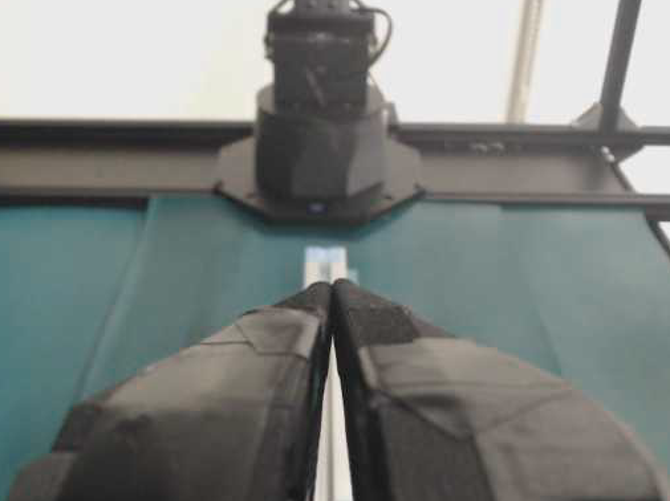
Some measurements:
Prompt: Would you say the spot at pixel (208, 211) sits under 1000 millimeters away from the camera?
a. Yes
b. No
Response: a

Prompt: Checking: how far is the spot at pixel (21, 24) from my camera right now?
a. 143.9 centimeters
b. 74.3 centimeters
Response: a

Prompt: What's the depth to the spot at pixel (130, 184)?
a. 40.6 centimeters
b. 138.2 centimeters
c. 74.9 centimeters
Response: c

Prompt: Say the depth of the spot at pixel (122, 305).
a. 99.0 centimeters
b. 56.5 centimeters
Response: b

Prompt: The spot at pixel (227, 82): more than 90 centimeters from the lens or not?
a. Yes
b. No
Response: a

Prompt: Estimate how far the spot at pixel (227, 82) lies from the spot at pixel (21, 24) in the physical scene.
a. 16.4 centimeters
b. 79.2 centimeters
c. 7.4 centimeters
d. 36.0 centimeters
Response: d

